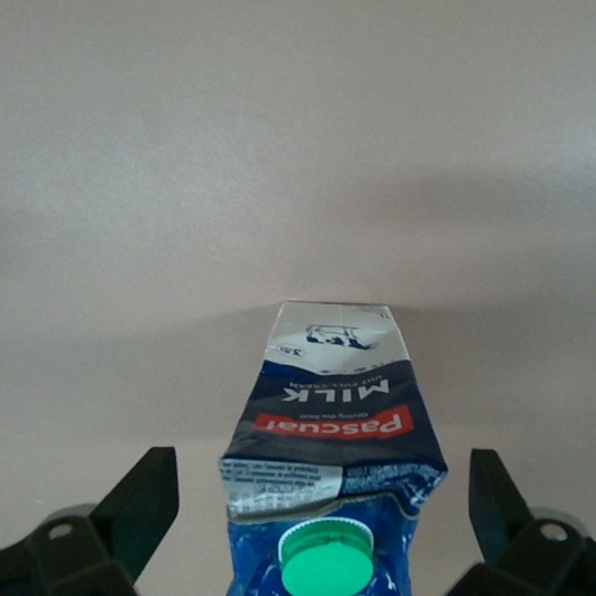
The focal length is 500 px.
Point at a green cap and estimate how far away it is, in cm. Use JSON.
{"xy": [330, 564], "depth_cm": 15.5}
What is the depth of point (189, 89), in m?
0.31
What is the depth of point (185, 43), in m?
0.30
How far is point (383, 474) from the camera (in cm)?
15.2
